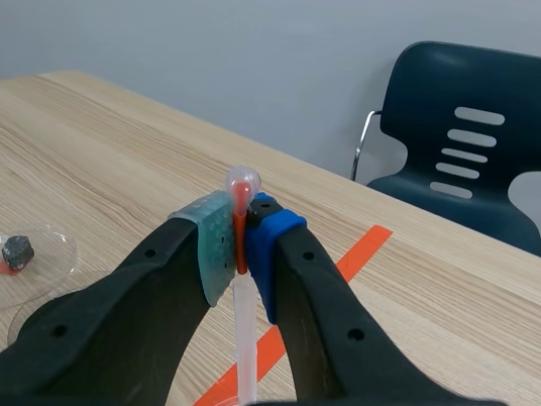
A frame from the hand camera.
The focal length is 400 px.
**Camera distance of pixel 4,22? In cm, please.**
90.6 centimeters.

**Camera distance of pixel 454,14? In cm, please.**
85.9 centimeters.

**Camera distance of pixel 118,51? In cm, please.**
96.0 centimeters.

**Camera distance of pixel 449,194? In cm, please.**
99.5 centimeters.

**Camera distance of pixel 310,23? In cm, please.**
91.9 centimeters.

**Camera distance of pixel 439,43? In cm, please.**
86.5 centimeters.

